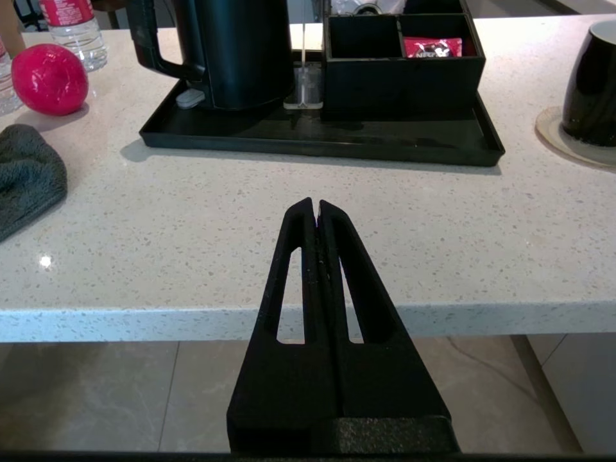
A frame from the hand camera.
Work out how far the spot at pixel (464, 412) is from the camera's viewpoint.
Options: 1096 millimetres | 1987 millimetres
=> 1096 millimetres
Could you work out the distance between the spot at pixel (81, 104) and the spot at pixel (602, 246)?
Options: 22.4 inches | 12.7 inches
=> 22.4 inches
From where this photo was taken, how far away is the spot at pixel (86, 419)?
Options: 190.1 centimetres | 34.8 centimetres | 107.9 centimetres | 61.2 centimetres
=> 107.9 centimetres
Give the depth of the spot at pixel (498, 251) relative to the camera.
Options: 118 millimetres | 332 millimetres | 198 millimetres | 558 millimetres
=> 332 millimetres
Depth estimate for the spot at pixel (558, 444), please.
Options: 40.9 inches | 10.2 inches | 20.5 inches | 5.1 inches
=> 40.9 inches
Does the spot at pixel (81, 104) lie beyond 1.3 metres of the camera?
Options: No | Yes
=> No
